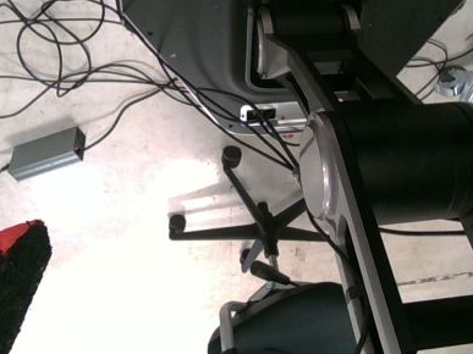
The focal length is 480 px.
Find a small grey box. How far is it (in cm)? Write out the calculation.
Pixel: (49, 153)
Endpoints: (9, 165), (85, 141)
Span in the image = √((85 − 9)² + (165 − 141)²) = 80 px
Physical span ≈ 22.0 cm
Distance from the camera = focal length × physical span / span in the image = 480 × 22.0 / 80 = 132.0 cm
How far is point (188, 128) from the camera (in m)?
1.396
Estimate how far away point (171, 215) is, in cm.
166.2
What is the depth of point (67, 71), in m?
1.205
